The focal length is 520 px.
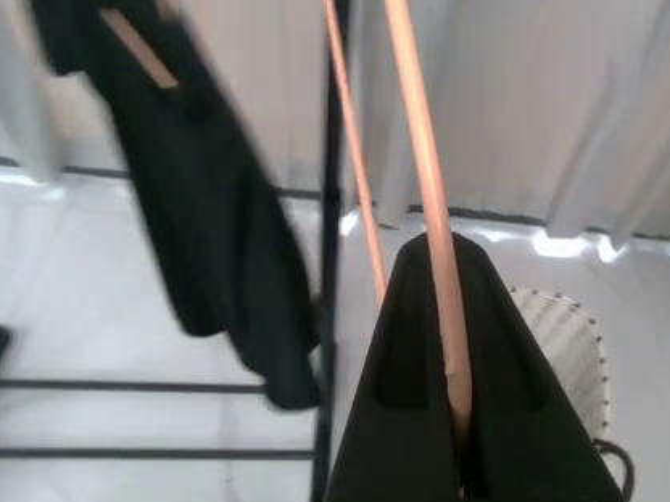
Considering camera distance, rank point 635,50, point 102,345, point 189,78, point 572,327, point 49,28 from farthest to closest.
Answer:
point 102,345, point 635,50, point 572,327, point 49,28, point 189,78

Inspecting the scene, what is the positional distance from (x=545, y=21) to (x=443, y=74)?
0.235 m

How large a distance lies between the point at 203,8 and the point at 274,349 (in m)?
0.974

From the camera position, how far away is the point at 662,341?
1.305 metres

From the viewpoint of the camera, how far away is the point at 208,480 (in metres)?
1.079

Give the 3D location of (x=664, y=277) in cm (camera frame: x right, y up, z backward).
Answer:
(97.5, -7.8, -143.3)

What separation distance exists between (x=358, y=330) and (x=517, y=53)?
2.421ft

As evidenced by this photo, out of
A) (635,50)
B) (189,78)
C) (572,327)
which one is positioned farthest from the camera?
(635,50)

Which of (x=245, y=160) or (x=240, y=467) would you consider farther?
(x=240, y=467)

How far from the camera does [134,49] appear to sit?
39.4 centimetres

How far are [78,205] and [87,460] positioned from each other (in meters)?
0.700

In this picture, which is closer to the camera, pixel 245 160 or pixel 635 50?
pixel 245 160

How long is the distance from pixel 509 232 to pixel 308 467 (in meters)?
0.863

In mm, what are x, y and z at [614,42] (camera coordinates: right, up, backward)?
(591, 443, -1043)

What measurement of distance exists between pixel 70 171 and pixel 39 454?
770mm

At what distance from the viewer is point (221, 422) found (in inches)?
45.24

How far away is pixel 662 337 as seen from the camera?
51.79 inches

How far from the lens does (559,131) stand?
124.2cm

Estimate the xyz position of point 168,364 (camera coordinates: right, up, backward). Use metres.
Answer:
(-0.375, -0.260, -1.225)

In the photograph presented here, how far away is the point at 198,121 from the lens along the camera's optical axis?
355 mm

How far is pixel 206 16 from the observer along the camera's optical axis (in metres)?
1.178

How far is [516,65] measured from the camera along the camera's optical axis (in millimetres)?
1121

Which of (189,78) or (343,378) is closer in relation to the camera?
(189,78)
